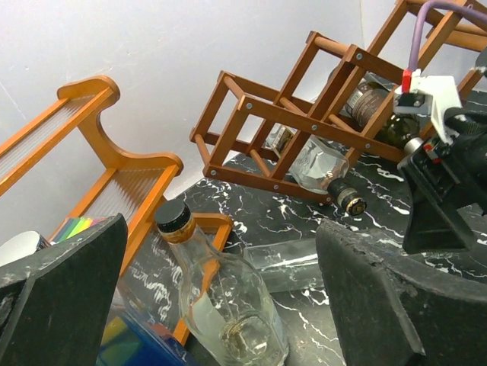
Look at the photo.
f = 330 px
Is the black cap at (172,215) inside 20 cm of the manipulator's finger tips? Yes or no? -> yes
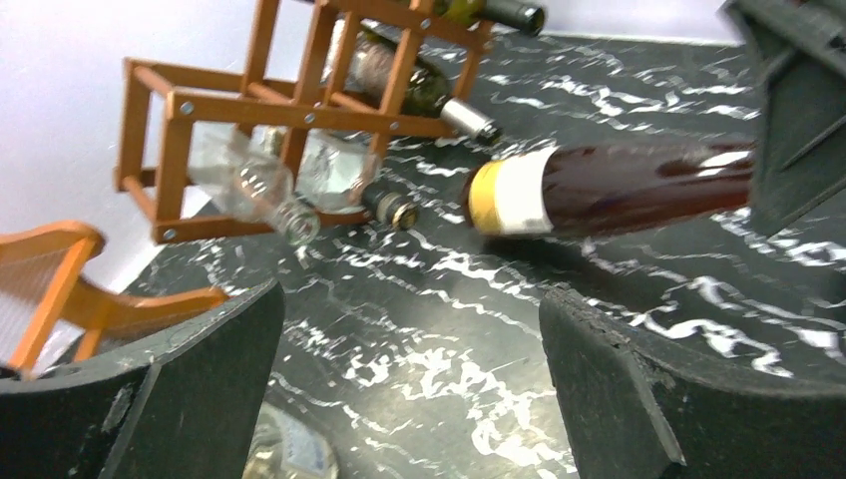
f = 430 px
Is the dark wine bottle at (621,189) inside 9 cm of the manipulator's finger tips? Yes or no? -> no
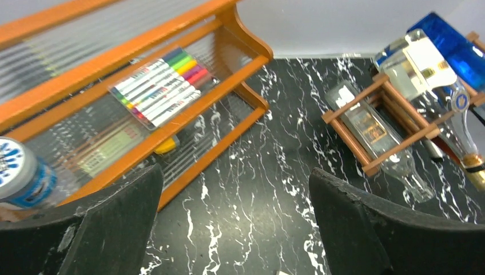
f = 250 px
Is the small bottle at (36,186) inside 20 cm of the manipulator's finger tips? Yes or no? -> no
